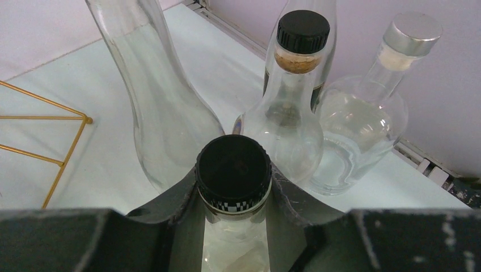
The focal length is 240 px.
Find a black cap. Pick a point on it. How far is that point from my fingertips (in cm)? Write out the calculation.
Where the fingertips would meet: at (238, 165), depth ≈ 14.9 cm
Black cap: at (303, 28), depth ≈ 13.2 cm
Ahead = object depth - fingertip depth = 13.2 - 14.9 = -1.7 cm
Right of the fingertips ≈ 3.6 cm
Down from the fingertips ≈ -7.6 cm
Distance = √(ahead² + right² + down²) = √((-1.7)² + 3.6² + (-7.6)²) = 8.6 cm
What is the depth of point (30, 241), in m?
0.03
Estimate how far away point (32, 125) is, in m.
0.41
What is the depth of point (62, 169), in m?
0.36
